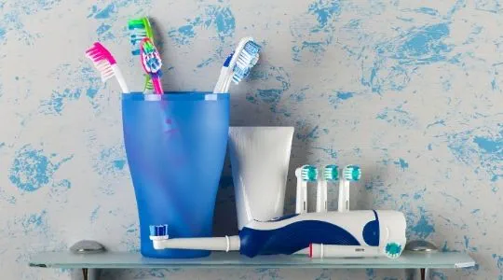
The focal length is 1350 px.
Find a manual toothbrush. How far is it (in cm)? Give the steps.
Pixel: (136, 39)
Opposite edges: (137, 19), (147, 93)
Span in pixels = √((147 − 137)² + (93 − 19)²) = 75 px
Physical span ≈ 6.6 cm
Distance = focal length × physical span ÷ span in pixels = 1350 × 6.6 ÷ 75 = 118.8 cm
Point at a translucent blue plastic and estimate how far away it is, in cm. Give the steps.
Pixel: (176, 161)
Opposite edges: (174, 257), (176, 92)
Span in pixels = √((176 − 174)² + (257 − 92)²) = 165 px
Physical span ≈ 14.0 cm
Distance = focal length × physical span ÷ span in pixels = 1350 × 14.0 ÷ 165 = 114.5 cm
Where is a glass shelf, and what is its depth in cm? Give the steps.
Pixel: (250, 263)
Opposite edges: (30, 263), (473, 263)
Span in pixels = 473 − 30 = 443 px
Physical span ≈ 37.9 cm
Distance = focal length × physical span ÷ span in pixels = 1350 × 37.9 ÷ 443 = 115.5 cm
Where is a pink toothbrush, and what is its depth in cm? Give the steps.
Pixel: (152, 63)
Opposite edges: (144, 38), (160, 93)
Span in pixels = √((160 − 144)² + (93 − 38)²) = 57 px
Physical span ≈ 4.9 cm
Distance = focal length × physical span ÷ span in pixels = 1350 × 4.9 ÷ 57 = 116.1 cm
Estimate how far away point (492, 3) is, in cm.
119.6
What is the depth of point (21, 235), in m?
1.211
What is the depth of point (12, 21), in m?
1.199
